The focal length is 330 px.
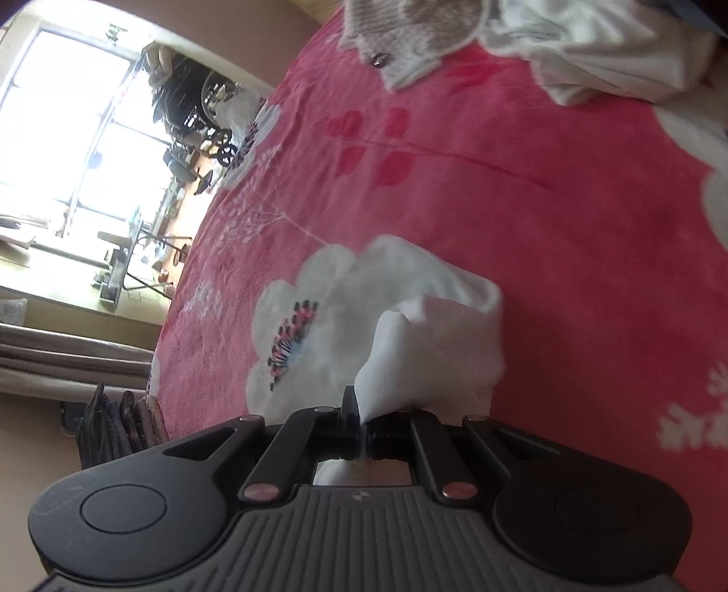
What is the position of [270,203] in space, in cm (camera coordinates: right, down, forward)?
(-13.2, -15.7, 45.9)

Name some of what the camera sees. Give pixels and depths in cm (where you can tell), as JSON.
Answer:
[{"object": "wheelchair", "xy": [196, 110], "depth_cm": 151.0}, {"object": "bright window", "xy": [69, 145]}]

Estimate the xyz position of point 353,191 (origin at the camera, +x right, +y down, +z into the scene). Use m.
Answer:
(-0.010, -0.130, 0.348)

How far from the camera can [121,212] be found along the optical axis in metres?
2.407

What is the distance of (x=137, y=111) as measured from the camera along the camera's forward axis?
6.693 feet

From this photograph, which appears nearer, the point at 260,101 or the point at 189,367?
the point at 189,367

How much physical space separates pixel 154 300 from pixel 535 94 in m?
2.365

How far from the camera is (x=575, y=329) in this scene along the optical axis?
0.181 meters

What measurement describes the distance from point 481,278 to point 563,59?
0.207 metres

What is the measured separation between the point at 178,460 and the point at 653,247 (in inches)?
9.78

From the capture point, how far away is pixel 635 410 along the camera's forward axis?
0.477 feet

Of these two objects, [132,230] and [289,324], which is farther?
[132,230]

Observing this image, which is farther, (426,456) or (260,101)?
(260,101)

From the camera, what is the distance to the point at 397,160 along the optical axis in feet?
1.029

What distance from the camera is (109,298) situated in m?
1.637

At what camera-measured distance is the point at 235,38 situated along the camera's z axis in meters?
1.017

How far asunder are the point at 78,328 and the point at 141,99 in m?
2.004

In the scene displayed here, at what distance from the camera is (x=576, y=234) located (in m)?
0.190
